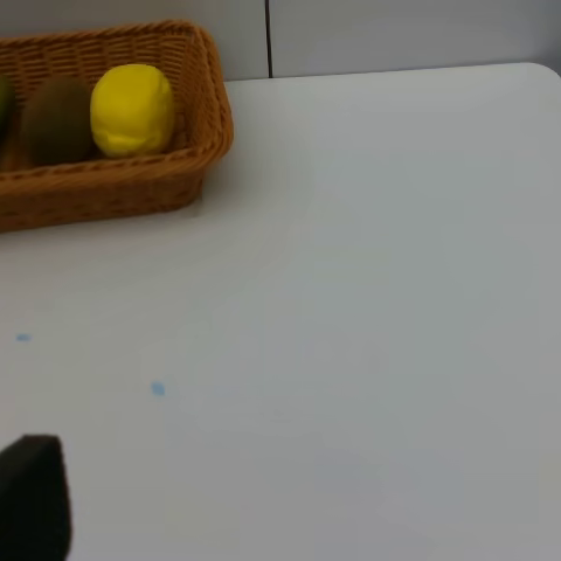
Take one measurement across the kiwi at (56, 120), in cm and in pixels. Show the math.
Actual size ≈ 4.9 cm
Edges: (21, 122), (89, 119)
Size in the image = √((89 - 21)² + (122 - 119)²) = 68 px
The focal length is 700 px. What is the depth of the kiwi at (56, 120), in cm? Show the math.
Distance from the camera = focal length · actual size / size in the image = 700 · 4.9 / 68 = 50.4 cm
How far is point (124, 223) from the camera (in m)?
0.545
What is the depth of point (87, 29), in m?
0.617
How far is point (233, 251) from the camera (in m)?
0.525
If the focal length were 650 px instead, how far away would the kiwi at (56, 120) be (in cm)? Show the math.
Distance from the camera = focal length · actual size / size in the image = 650 · 4.9 / 68 = 46.8 cm
